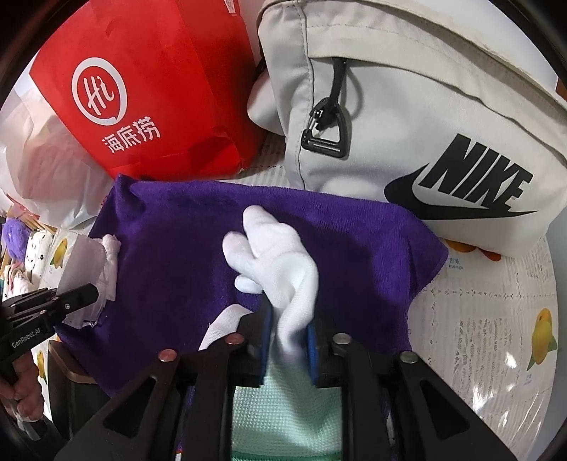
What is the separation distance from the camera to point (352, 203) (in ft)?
0.49

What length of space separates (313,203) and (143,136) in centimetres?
18.0

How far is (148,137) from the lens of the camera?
16.5cm

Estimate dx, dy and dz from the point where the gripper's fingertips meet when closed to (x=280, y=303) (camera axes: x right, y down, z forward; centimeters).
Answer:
(-0.5, -0.6, -2.6)

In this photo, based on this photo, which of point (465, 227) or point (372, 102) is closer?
point (372, 102)

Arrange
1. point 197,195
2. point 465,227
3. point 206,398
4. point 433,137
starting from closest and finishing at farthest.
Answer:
point 206,398 < point 433,137 < point 465,227 < point 197,195

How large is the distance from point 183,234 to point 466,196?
0.787 ft

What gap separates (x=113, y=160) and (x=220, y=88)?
0.582 feet

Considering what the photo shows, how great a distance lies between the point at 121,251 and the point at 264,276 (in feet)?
0.68

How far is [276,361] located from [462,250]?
18.3 centimetres

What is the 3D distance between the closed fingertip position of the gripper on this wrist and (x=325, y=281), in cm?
3.7

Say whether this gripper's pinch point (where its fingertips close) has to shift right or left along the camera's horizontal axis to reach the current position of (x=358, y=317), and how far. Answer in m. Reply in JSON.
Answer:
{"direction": "right", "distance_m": 0.045}

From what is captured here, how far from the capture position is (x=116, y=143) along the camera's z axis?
0.556 ft

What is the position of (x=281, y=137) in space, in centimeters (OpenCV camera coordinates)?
(-0.9, -12.7, 24.6)

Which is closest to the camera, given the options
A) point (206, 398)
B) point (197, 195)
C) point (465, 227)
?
point (206, 398)

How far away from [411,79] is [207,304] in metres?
0.21

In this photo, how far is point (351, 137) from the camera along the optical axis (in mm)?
118

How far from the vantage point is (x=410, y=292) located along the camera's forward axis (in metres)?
0.12

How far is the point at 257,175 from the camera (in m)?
0.23

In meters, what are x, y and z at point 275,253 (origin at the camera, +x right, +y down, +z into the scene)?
(-0.007, 0.006, 0.112)

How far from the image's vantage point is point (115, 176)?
0.23m

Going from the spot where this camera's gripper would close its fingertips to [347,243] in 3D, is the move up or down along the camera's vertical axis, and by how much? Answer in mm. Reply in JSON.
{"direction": "up", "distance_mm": 35}

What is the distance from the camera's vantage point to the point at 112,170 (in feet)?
0.71

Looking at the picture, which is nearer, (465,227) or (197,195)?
(465,227)

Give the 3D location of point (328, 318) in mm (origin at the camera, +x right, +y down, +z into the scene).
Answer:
(19, 36, 96)

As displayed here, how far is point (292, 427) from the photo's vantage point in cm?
7.2

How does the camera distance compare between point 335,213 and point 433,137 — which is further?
point 335,213
